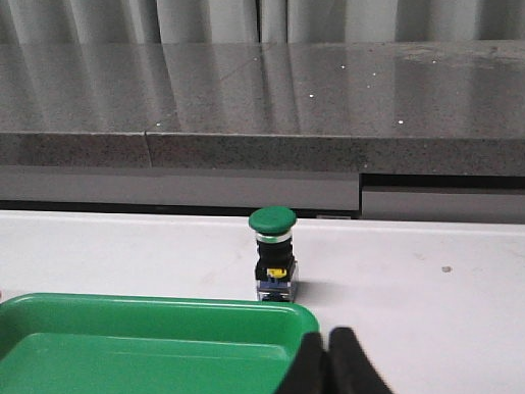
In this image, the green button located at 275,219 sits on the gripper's left.
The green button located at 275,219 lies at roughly 15 inches from the camera.
